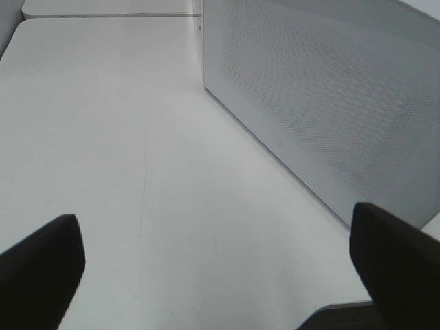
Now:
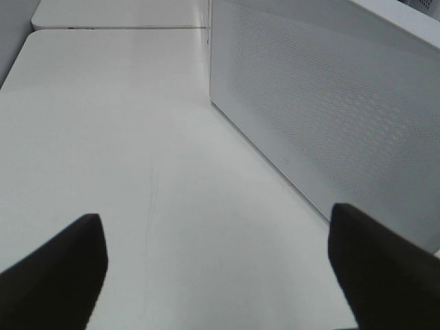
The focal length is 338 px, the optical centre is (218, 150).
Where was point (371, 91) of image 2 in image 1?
[367, 67]
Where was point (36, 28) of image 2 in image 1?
[26, 17]
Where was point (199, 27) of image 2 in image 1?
[191, 14]
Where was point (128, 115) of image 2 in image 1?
[122, 103]
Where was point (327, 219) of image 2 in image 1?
[323, 203]
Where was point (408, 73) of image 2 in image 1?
[404, 47]
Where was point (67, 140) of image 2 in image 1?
[59, 128]
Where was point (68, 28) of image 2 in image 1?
[59, 16]
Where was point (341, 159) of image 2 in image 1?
[337, 140]
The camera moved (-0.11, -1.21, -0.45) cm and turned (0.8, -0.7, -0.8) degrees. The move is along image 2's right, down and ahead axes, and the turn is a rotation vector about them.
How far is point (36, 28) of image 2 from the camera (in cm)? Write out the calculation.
In image 1: (26, 17)
Lens distortion: small
Corrected for the turn = (26, 17) rotated by (-0.8, 0.7, 0.8) degrees = (34, 21)
Shift in y = 21 - 28 = -7 px, too small to triangulate
Depth ~ 68.6 cm
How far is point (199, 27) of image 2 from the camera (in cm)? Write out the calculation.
In image 1: (191, 14)
Lens distortion: small
Corrected for the turn = (191, 14) rotated by (-0.8, 0.7, 0.8) degrees = (197, 19)
Shift in y = 19 - 27 = -8 px, too small to triangulate
Depth ~ 69.7 cm
